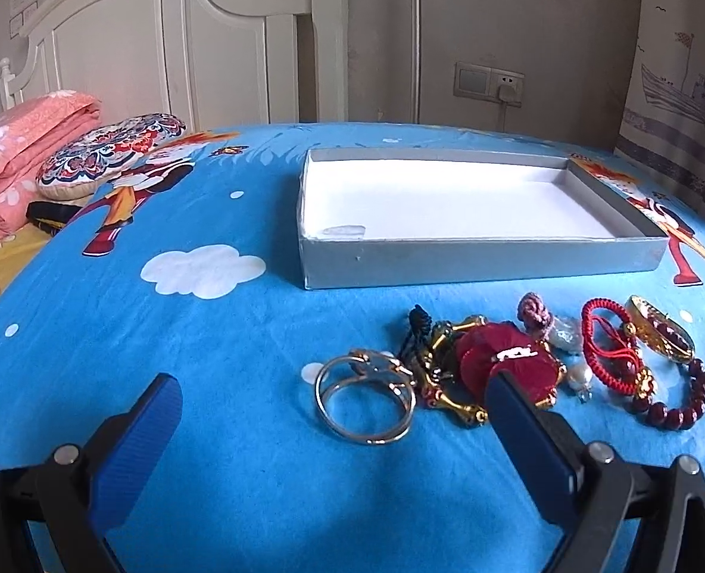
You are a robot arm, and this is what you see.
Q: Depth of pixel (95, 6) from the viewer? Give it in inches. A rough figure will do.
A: Depth: 27 inches.
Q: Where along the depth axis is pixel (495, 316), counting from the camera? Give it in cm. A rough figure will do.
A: Roughly 20 centimetres.
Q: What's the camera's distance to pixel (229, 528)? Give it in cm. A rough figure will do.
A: About 11 centimetres from the camera.
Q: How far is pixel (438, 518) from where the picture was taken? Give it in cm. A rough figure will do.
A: About 11 centimetres from the camera.
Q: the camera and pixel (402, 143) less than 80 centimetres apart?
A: yes
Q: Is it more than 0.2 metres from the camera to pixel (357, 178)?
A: yes
